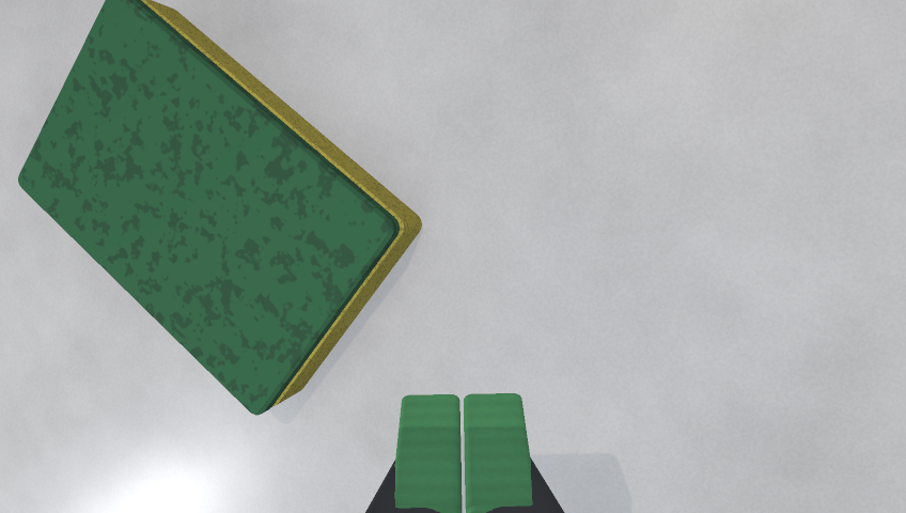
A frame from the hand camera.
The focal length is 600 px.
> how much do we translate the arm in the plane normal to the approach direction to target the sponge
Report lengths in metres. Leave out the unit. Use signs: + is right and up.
-0.070, 0.013
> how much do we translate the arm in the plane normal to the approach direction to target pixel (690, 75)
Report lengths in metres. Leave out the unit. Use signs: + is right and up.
0.059, 0.049
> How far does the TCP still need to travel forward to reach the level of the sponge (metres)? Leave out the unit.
0.074
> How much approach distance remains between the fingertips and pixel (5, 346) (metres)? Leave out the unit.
0.106
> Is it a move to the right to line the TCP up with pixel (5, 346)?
no
